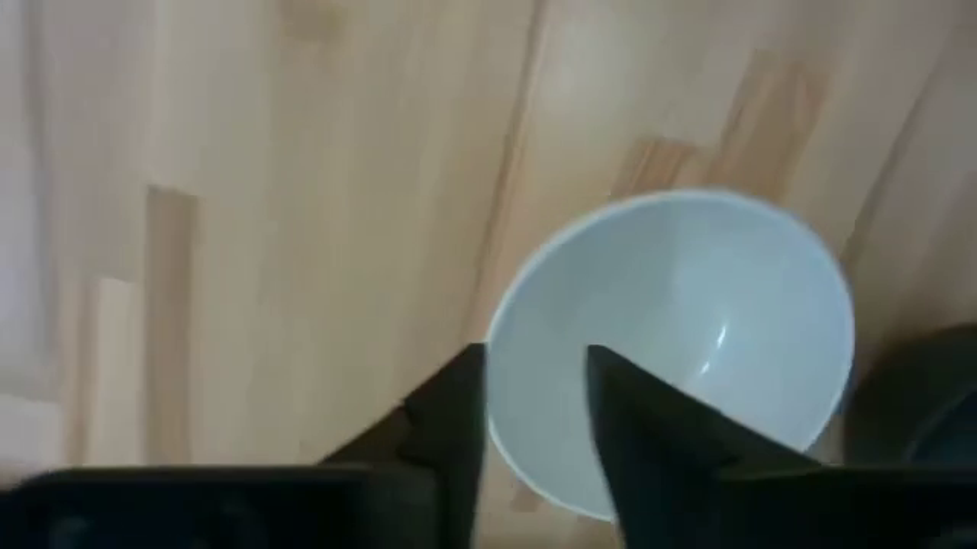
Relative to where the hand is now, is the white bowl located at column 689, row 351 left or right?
right
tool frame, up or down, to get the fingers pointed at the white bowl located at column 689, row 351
down
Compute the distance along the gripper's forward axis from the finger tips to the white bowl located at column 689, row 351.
14.1 cm
